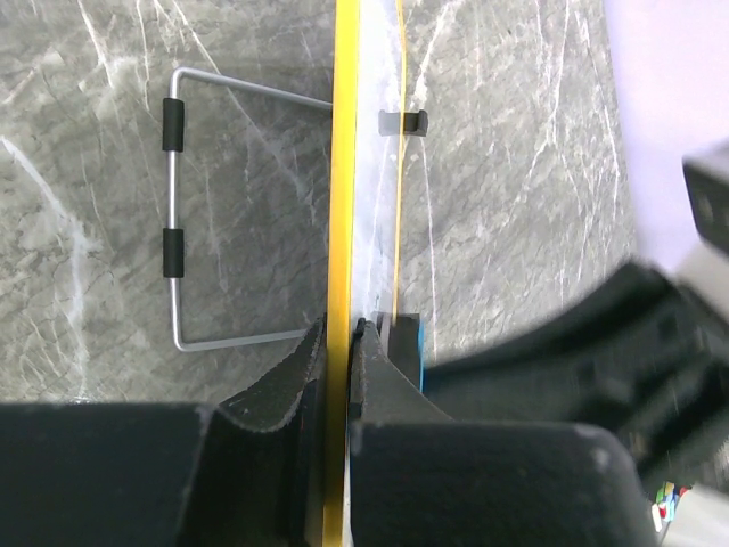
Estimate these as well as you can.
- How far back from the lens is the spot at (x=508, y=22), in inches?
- Around 16.5 inches
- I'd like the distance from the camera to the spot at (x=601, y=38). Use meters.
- Around 0.547 meters
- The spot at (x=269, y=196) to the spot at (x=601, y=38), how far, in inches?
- Around 20.1 inches
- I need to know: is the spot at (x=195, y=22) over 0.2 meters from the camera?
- Yes
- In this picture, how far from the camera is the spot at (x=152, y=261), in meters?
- Around 0.234 meters
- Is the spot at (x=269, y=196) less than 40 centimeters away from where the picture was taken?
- Yes
